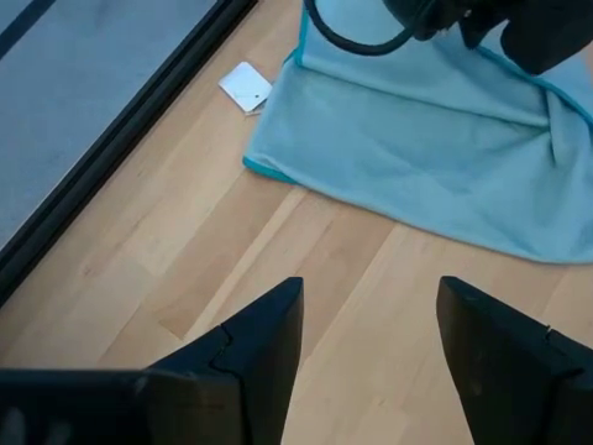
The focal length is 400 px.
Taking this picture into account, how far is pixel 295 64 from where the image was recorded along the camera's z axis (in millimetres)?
382

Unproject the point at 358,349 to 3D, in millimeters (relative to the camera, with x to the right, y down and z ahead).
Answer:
(50, 101, 315)

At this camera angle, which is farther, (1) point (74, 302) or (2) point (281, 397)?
(1) point (74, 302)

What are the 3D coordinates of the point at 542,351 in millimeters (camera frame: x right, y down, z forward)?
(41, 21, 61)

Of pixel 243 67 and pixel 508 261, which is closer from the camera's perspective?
pixel 508 261

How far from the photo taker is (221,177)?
0.367 metres

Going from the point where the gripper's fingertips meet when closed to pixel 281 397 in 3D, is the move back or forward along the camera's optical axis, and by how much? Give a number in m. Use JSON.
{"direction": "back", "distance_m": 0.027}

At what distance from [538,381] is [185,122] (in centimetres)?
37.4

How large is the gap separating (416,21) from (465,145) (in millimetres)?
120

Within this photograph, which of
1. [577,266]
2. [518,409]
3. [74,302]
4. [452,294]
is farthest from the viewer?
[74,302]

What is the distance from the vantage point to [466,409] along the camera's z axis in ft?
0.277

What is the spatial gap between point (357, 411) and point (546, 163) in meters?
0.264

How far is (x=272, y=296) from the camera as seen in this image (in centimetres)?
9.1

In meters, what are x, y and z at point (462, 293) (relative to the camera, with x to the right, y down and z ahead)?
(0.039, 0.017, 0.090)

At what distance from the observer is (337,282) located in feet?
1.084

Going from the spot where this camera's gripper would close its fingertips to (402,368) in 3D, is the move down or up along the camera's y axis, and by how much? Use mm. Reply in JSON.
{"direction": "down", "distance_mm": 95}

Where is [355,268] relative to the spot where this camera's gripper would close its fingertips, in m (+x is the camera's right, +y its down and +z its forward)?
(0.028, 0.018, 0.223)

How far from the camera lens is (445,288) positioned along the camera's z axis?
3.87 inches

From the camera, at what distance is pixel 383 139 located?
355 millimetres

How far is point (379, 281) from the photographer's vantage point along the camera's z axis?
32.6 centimetres

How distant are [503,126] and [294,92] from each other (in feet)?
0.636

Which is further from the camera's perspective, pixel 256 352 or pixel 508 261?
pixel 508 261

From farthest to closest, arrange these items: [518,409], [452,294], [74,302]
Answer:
[74,302] → [452,294] → [518,409]

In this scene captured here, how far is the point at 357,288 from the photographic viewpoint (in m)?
0.327

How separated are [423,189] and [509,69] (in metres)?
0.144

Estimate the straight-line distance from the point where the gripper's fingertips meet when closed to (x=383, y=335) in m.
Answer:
0.224

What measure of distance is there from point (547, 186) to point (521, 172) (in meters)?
0.025
